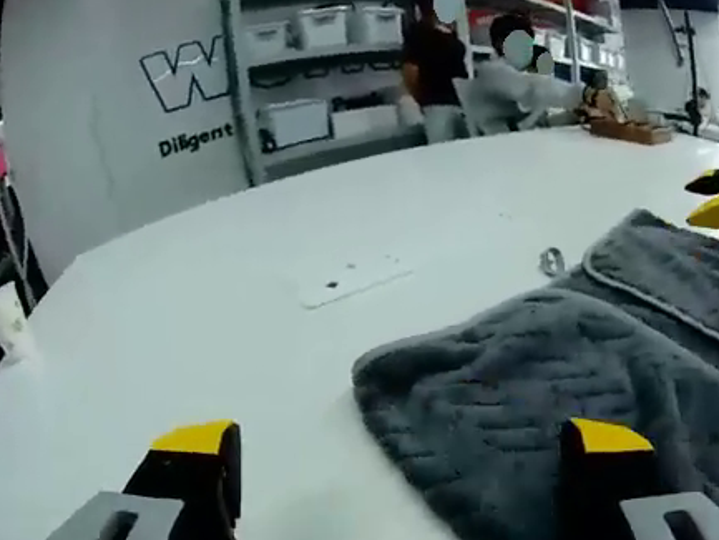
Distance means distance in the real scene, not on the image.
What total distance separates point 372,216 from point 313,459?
35.1cm

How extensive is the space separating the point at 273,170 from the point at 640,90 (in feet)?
16.812

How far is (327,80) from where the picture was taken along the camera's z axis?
92.43 inches

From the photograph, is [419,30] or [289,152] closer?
[419,30]

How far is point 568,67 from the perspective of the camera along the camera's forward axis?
2.653m

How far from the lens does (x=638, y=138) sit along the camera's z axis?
823 millimetres

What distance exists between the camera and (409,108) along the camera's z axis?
2312 millimetres

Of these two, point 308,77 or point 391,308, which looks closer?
point 391,308

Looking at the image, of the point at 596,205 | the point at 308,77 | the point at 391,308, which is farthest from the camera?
the point at 308,77

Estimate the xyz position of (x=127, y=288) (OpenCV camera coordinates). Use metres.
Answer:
(-0.322, 0.024, 0.408)

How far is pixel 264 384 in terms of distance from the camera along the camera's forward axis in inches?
8.37

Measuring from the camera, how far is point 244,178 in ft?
7.652

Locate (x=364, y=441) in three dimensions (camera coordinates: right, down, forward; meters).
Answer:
(0.001, 0.086, 0.163)

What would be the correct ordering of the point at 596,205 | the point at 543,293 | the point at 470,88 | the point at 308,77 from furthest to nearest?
the point at 308,77
the point at 470,88
the point at 596,205
the point at 543,293

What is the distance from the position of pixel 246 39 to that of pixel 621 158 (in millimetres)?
1941

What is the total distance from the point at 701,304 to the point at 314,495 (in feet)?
0.952

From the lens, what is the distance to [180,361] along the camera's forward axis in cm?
24.7

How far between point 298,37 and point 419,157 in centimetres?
149.3

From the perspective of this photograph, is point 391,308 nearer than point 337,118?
Yes

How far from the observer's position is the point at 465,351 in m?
0.182

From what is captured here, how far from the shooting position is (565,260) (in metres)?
0.278

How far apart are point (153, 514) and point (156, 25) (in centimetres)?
269.4

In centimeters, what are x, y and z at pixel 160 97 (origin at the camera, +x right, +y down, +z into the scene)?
(-136.3, -113.3, 187.3)
